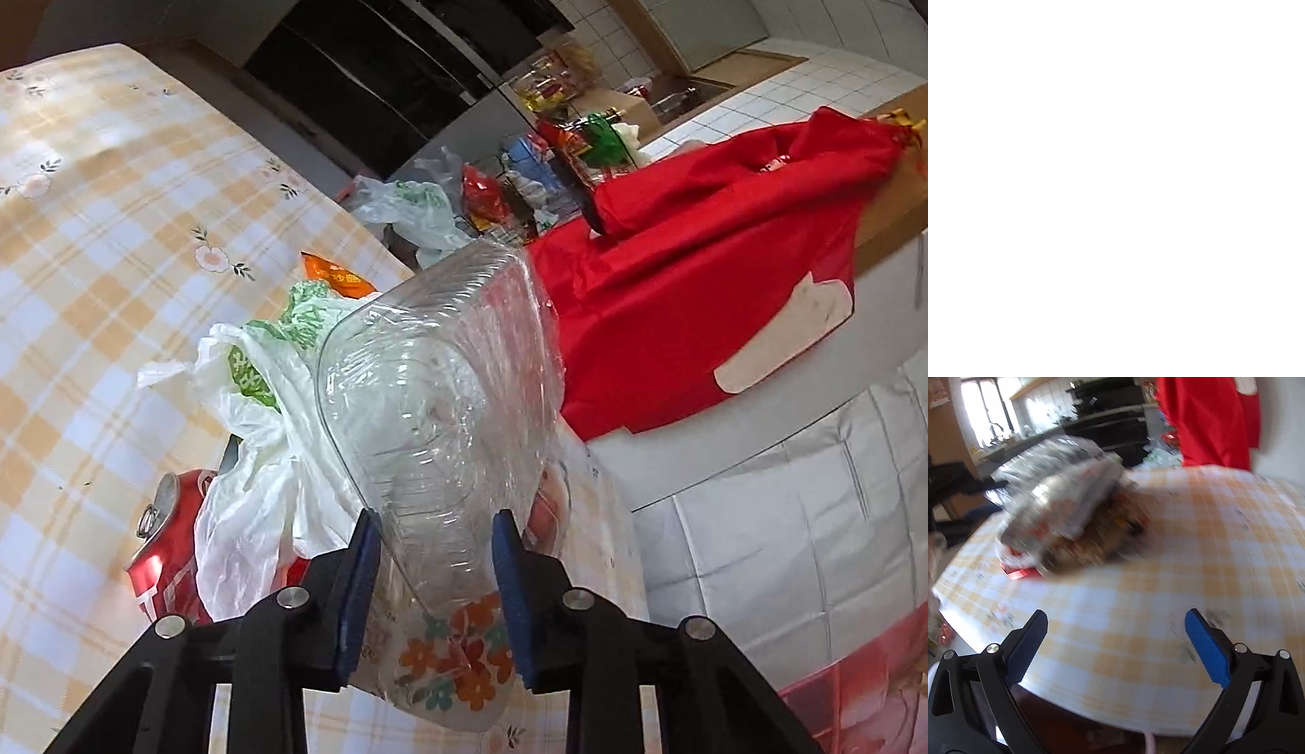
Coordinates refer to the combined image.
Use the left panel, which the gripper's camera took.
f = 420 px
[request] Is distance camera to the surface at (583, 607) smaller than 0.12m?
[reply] Yep
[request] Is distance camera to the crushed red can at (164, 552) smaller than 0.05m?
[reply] Nope
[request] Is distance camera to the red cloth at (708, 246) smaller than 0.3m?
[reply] Nope
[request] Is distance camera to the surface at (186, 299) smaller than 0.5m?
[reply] Yep
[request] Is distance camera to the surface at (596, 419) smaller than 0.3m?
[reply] Nope
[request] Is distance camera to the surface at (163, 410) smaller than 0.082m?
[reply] Nope
